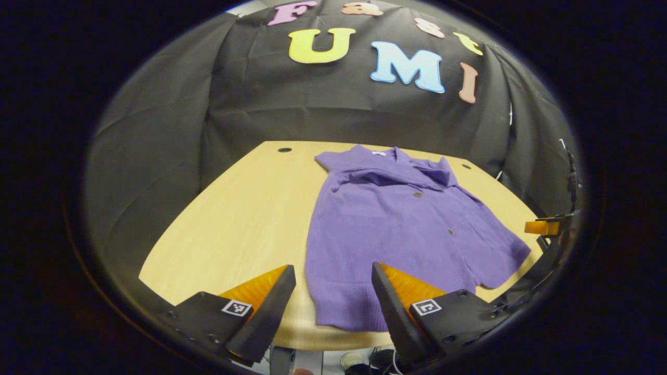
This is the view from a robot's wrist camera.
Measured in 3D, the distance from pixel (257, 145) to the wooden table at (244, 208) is 710 mm.
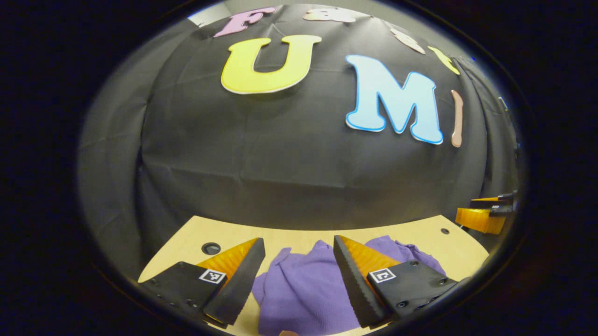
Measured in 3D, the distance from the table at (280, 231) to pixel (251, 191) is 180 mm.
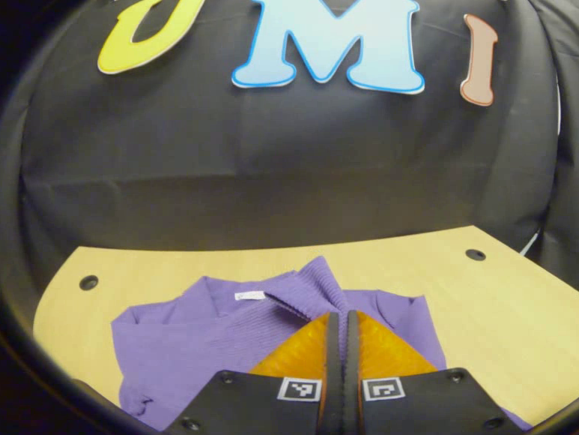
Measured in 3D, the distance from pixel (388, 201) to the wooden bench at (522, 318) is 446 mm.
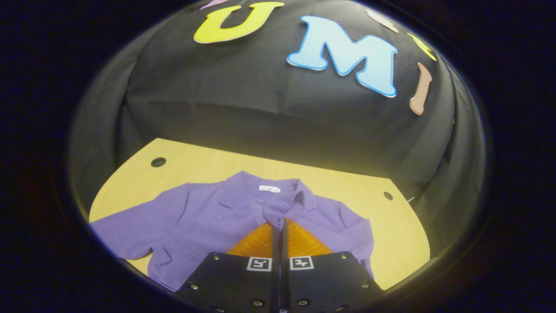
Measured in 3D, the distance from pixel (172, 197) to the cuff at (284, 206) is 243 mm.
